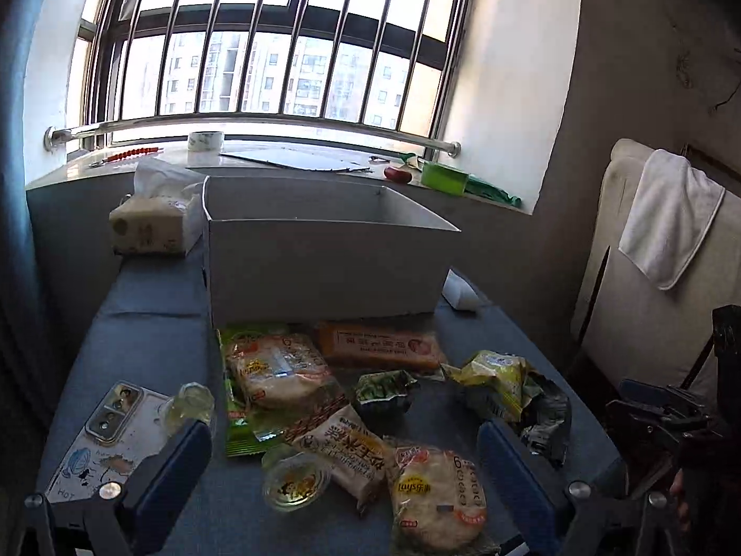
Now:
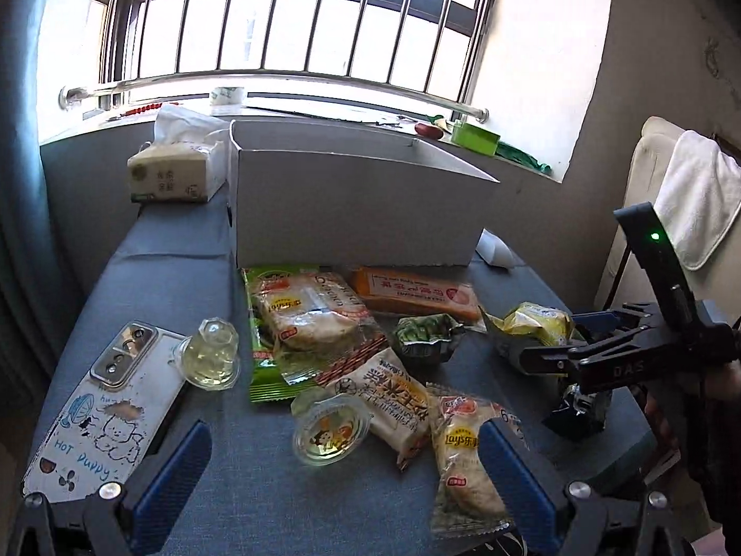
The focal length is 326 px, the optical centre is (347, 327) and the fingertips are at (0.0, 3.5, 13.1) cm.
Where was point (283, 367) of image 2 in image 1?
[254, 425]
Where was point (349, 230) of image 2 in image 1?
[315, 289]
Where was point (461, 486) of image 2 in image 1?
[413, 527]
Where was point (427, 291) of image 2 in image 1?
[390, 344]
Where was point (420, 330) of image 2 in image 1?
[377, 387]
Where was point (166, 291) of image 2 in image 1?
[149, 350]
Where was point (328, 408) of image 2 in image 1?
[292, 464]
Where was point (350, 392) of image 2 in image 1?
[313, 447]
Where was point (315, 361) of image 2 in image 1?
[283, 419]
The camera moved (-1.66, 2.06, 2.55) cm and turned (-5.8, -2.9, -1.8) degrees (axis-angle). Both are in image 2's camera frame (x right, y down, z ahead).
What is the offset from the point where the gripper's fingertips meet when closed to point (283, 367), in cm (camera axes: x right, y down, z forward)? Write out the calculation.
In image 1: (254, 425)
Lens distortion: too large to triangulate
Depth by eye ≈ 20.5 cm
Right of the camera = (x − centre x) × depth / focal length = (283 − 347) × 20.5 / 326 = -4.0 cm
Down from the camera = (y − centre y) × depth / focal length = (367 − 327) × 20.5 / 326 = 2.5 cm
Offset = (right, down, depth) − fingertips = (-4.0, 2.5, 20.5) − (0.0, 3.5, 13.1) = (-4.0, -1.0, 7.4) cm
Between the fingers? no
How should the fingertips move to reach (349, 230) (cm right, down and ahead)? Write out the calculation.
In image 1: (315, 289)
Lens distortion: too large to triangulate
Depth by eye ≈ 30.8 cm
Right of the camera ≈ 0.3 cm
Down from the camera ≈ -9.5 cm
Offset = (right, down, depth) − fingertips = (0.3, -9.5, 30.8) − (0.0, 3.5, 13.1) = (0.3, -13.0, 17.7) cm
Between the fingers? no
